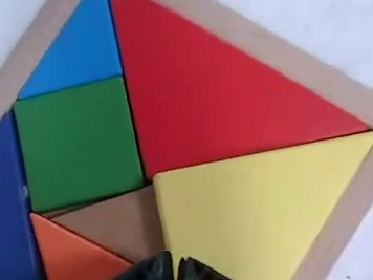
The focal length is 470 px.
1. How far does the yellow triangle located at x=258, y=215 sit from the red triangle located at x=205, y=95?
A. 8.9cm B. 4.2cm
B
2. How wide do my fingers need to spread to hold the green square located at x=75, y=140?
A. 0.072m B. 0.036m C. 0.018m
B
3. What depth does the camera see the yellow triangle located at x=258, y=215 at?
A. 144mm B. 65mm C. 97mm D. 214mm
A
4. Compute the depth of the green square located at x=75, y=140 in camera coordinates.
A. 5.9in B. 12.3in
A
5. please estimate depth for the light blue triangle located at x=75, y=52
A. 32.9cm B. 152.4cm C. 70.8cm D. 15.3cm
D
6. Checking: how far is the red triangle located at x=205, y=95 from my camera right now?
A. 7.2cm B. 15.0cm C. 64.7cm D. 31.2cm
B
